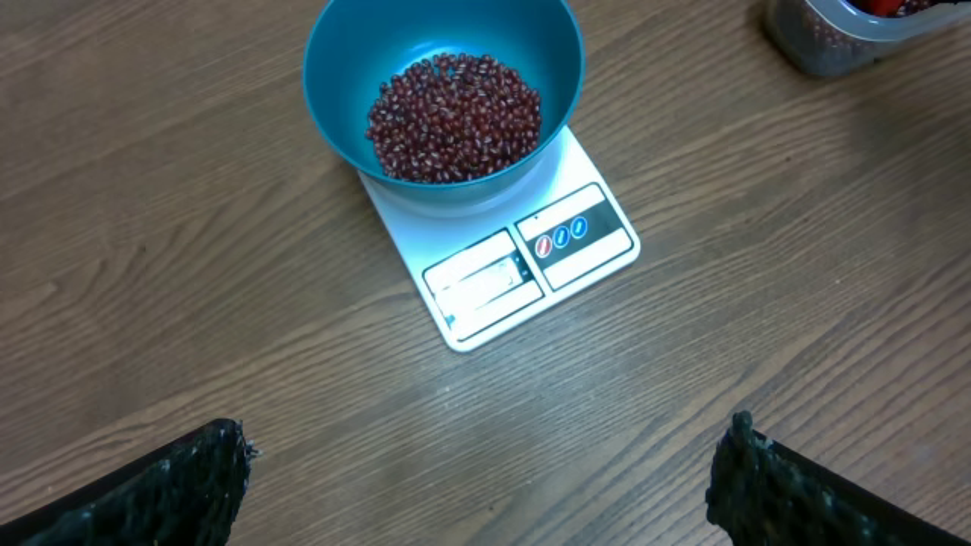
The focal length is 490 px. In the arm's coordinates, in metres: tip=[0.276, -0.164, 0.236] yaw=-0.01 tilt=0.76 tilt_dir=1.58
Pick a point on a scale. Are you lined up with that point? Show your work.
Scale: at (504, 252)
Going straight down, the gripper lands at: (493, 436)
Error right in the picture ≈ 0.008 m
Error up in the picture ≈ 0.122 m
Picture right, in the arm's axes = (cos(yaw), sin(yaw)) = (cos(-0.01), sin(-0.01)) = (1.000, -0.010)
Picture up, in the arm's axes = (-sin(yaw), cos(yaw)) = (0.010, 1.000)
Move = error right × picture right + error up × picture up = 0.008 × (1.000, -0.010) + 0.122 × (0.010, 1.000) = (0.009, 0.122) m
Goal = tip + move = (0.276, -0.164) + (0.009, 0.122) = (0.285, -0.042) m
Distance to move = √(0.009² + 0.122²) = 0.122 m
Lined up (within 0.02 m)? 0.122 ≥ 0.02, so no
